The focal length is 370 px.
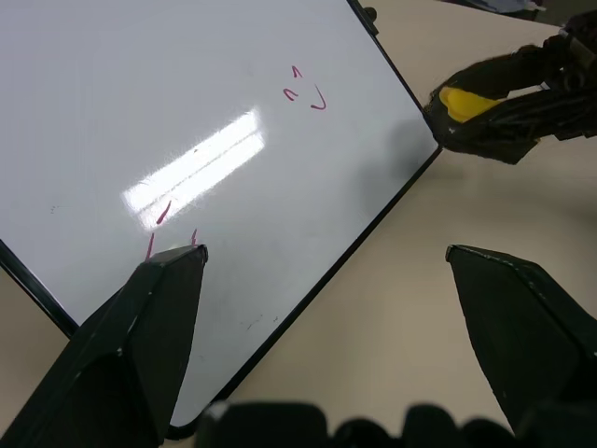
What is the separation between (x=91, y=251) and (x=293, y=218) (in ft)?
0.315

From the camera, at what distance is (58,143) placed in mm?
147

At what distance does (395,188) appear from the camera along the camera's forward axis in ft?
0.816

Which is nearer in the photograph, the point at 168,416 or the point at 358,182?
the point at 168,416

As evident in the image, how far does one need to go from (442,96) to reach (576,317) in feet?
0.552

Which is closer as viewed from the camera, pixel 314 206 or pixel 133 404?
pixel 133 404

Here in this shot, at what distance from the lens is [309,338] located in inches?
7.61

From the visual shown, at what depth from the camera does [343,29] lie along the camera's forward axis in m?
0.260

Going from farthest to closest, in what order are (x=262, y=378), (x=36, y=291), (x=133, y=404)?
(x=262, y=378) > (x=36, y=291) > (x=133, y=404)

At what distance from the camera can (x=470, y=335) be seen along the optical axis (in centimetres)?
9.2

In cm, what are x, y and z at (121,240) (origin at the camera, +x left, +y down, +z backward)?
(7.3, 0.6, -15.1)

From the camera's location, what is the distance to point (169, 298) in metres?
0.075

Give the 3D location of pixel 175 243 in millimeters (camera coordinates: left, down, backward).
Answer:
(54, 7, -163)

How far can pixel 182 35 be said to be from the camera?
0.188 meters

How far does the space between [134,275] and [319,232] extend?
13.9cm

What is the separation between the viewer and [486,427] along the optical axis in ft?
0.175

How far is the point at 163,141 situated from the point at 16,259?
75 millimetres

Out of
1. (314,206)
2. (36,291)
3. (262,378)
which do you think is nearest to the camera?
(36,291)

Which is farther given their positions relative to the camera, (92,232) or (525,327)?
(92,232)

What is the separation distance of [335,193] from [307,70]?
81mm

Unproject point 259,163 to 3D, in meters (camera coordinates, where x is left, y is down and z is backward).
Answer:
(0.020, -0.033, -0.194)

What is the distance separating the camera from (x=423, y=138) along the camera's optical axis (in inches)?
10.99

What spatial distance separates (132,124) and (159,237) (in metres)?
0.052
